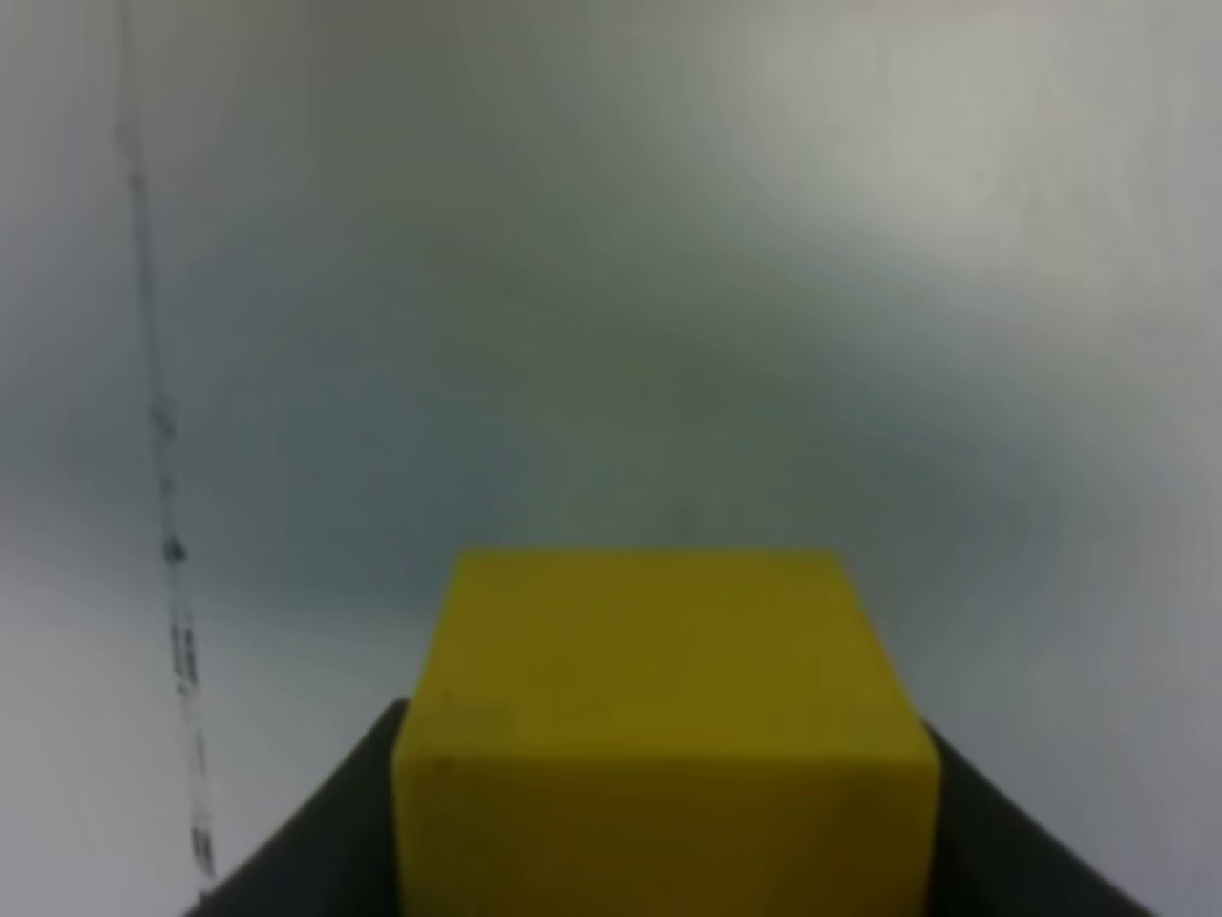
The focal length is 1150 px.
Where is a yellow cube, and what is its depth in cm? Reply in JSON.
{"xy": [669, 734], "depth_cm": 9.7}
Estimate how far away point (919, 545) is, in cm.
16.8
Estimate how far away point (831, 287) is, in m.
0.153
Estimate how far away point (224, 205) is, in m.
0.153
